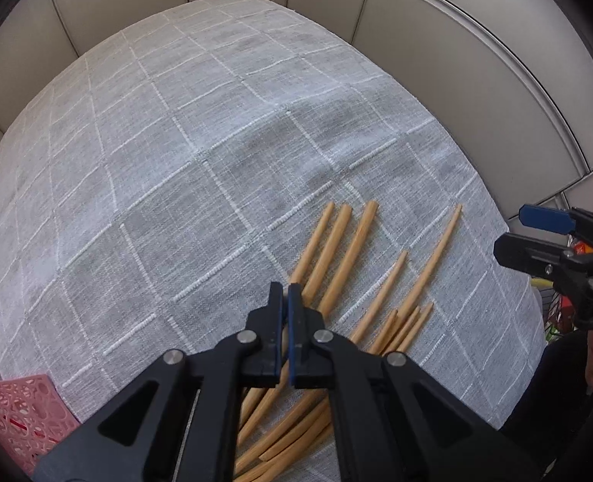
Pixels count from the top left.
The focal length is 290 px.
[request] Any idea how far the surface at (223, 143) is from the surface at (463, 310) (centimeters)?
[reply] 21
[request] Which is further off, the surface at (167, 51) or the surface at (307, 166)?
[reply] surface at (167, 51)
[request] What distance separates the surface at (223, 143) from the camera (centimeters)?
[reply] 15
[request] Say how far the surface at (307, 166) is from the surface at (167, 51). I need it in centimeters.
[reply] 23
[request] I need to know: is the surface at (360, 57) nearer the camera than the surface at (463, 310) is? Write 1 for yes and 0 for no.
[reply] 0
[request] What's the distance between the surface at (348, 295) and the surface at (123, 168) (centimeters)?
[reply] 18
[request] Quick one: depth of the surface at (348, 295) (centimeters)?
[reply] 14
